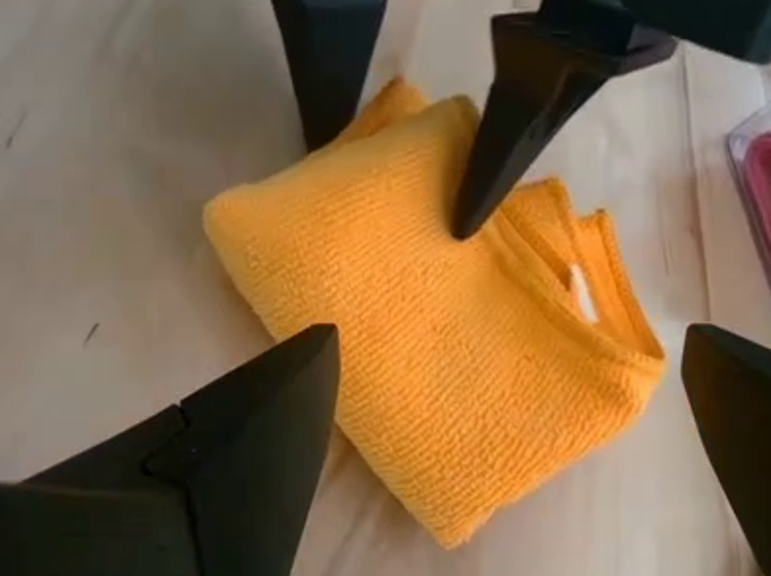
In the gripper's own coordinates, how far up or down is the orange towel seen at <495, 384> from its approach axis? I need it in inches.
2.1 inches down.
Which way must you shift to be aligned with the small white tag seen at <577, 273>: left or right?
Right.
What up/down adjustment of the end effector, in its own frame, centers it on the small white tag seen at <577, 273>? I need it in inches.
1.2 inches down.
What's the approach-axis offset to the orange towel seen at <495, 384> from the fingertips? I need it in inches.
Approximately 2.7 inches.
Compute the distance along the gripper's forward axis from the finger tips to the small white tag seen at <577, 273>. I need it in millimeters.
Approximately 102 millimeters.
